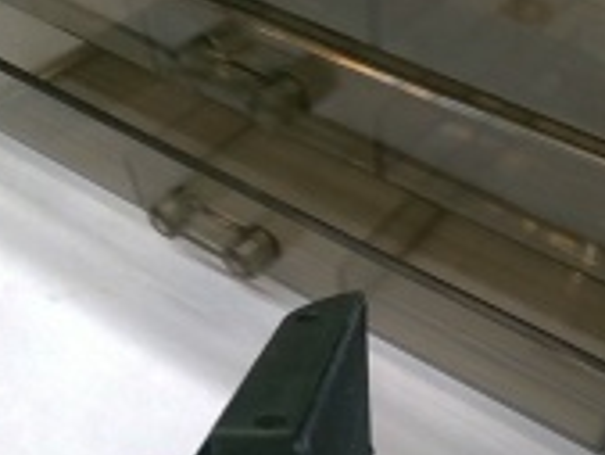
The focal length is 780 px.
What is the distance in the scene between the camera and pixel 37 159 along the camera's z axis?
26.0 centimetres

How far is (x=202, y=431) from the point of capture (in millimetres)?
184

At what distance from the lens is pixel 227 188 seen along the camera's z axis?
201 mm

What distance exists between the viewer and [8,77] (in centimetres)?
25.3

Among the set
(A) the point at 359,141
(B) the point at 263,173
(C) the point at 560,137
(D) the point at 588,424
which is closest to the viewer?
(C) the point at 560,137

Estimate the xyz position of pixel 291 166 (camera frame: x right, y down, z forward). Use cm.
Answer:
(-0.2, -1.5, 20.4)

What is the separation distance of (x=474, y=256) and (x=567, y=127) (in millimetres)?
47

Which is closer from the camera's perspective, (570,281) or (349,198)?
(570,281)

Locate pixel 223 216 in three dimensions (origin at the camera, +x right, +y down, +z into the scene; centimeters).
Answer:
(-1.9, -0.2, 20.7)

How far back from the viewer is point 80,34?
0.233 m

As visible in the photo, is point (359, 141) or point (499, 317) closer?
point (499, 317)

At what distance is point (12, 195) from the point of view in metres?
0.250

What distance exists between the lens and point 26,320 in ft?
0.704

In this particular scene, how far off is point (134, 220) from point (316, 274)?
0.065 m

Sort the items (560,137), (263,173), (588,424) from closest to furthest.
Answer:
1. (560,137)
2. (588,424)
3. (263,173)

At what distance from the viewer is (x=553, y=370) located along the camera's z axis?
0.516 feet

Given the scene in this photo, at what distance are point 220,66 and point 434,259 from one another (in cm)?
6.7

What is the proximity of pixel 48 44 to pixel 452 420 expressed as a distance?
0.159 metres

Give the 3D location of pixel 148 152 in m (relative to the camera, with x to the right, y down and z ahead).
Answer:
(-0.038, -0.019, 0.218)

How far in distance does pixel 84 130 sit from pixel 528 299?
137mm

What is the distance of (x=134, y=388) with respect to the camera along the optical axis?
19.5 cm

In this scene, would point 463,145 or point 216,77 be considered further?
point 216,77

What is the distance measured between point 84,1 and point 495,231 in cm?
12.5
